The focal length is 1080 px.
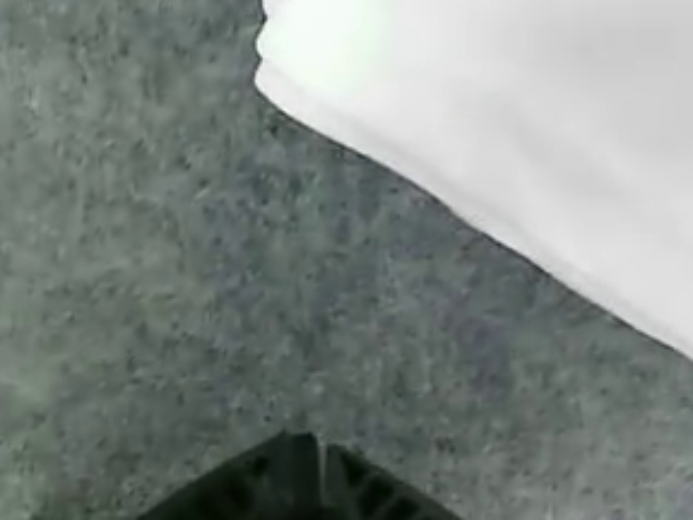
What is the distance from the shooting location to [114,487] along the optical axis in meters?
0.247

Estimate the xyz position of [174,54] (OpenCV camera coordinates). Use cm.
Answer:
(-3.5, -4.1, 22.2)

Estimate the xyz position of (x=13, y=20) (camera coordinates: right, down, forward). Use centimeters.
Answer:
(-6.6, -4.7, 21.9)

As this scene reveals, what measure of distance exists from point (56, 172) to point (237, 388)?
0.198 ft

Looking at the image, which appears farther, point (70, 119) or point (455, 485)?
point (455, 485)

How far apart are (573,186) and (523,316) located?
2.82 inches

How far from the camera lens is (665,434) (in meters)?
0.249

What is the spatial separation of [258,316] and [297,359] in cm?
1.3

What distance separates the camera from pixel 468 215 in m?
0.178

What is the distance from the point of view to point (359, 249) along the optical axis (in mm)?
234

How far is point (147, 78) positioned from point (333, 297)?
0.060m

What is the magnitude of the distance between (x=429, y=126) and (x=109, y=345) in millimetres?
101

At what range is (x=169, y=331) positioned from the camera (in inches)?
9.36

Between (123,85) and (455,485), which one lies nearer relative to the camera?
(123,85)

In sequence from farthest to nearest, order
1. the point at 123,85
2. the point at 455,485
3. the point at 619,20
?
1. the point at 455,485
2. the point at 123,85
3. the point at 619,20

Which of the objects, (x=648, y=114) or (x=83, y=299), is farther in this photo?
(x=83, y=299)

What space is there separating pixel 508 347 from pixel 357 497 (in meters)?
0.126

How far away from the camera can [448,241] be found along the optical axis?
234 mm

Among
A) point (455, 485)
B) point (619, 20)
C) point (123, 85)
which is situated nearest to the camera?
point (619, 20)

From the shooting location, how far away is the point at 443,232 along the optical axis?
0.233 m

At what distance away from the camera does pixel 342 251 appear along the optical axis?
0.234 meters

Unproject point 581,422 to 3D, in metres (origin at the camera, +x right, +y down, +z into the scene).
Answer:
(0.054, 0.037, 0.247)

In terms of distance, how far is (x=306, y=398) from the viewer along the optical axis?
0.243m
